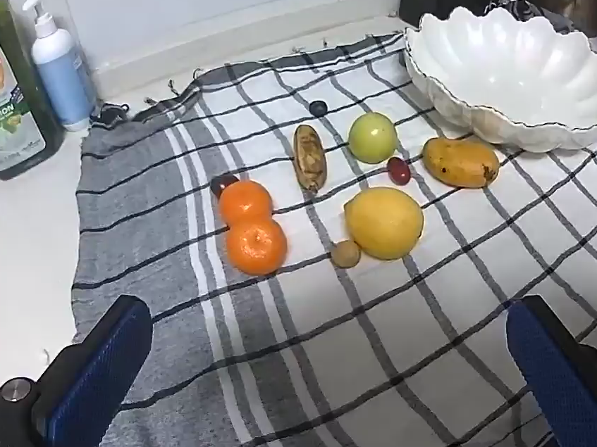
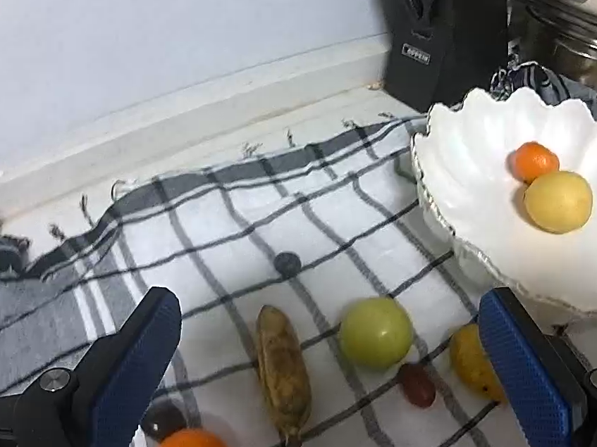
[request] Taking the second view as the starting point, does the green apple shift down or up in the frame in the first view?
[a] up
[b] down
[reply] [a] up
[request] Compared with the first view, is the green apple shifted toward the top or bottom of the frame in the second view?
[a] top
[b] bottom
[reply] [b] bottom
